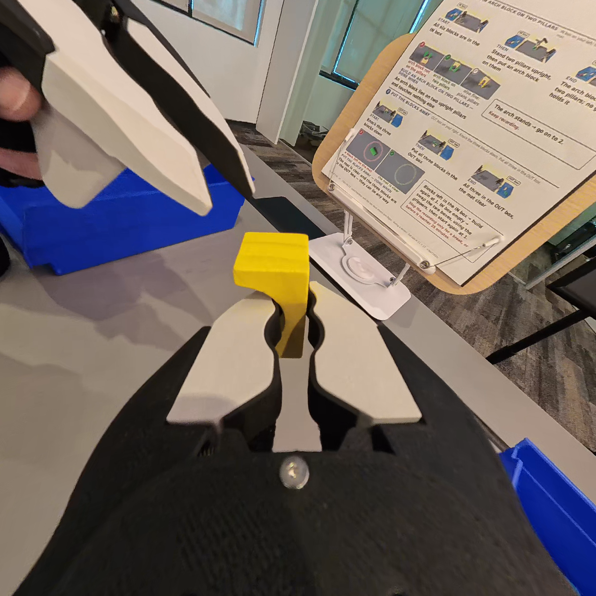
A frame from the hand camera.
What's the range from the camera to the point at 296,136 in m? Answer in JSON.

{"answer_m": 3.314}

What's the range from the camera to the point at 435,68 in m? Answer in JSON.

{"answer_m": 0.337}

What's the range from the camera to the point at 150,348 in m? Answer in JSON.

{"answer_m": 0.277}

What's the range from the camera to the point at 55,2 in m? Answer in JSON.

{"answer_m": 0.080}

